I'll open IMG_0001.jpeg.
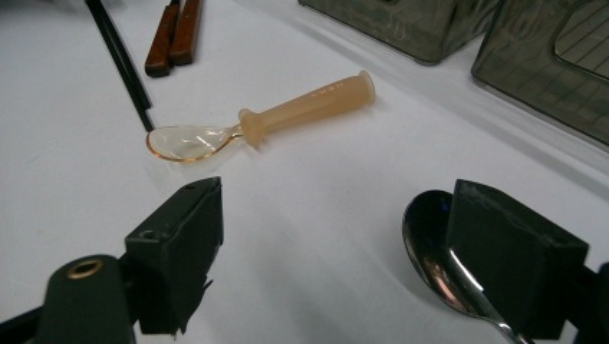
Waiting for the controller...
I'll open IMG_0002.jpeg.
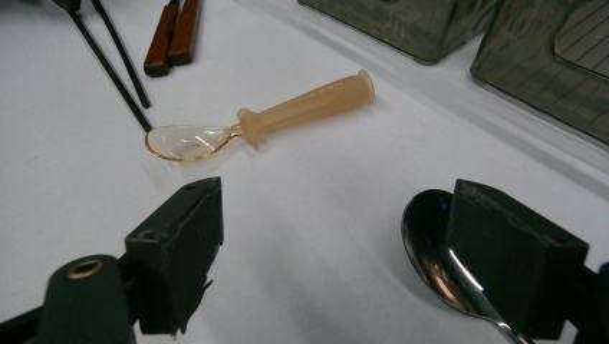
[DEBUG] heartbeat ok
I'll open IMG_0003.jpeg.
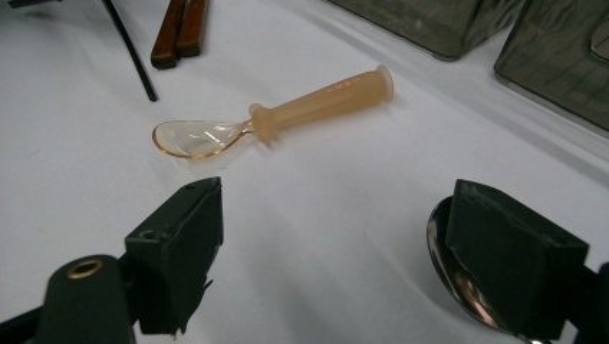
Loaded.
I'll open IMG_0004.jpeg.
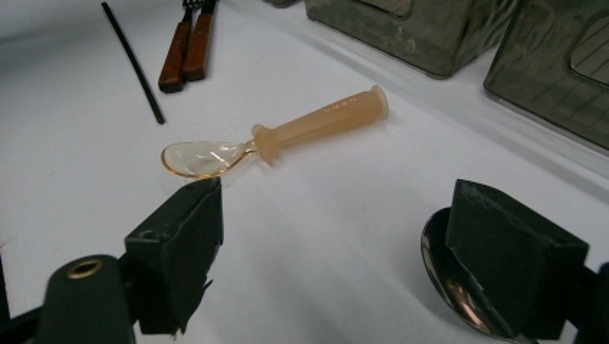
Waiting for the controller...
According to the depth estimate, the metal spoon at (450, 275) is 11.2 cm from the camera.
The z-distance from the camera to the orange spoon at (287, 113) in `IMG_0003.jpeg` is 16.9 cm.
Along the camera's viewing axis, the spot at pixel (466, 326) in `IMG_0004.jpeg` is 11.6 cm out.
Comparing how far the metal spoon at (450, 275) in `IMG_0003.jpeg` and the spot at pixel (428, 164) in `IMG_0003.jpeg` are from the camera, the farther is the spot at pixel (428, 164) in `IMG_0003.jpeg`.
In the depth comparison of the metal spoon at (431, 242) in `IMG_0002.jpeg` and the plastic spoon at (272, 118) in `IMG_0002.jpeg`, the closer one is the metal spoon.
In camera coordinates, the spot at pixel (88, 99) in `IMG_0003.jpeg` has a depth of 20.5 cm.
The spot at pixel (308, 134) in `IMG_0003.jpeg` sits 17.1 cm from the camera.
